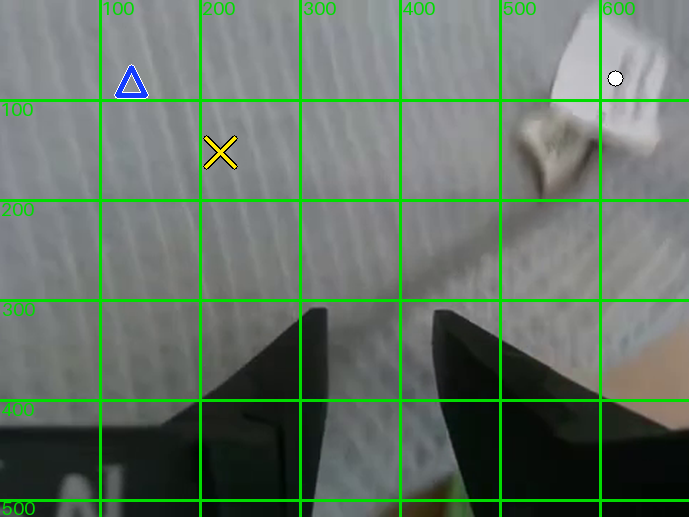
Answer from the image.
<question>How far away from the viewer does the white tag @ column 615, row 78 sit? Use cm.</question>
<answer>about 15.7 cm</answer>
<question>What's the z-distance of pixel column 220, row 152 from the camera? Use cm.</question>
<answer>about 12.0 cm</answer>
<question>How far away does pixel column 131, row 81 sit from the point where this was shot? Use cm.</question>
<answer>about 11.5 cm</answer>
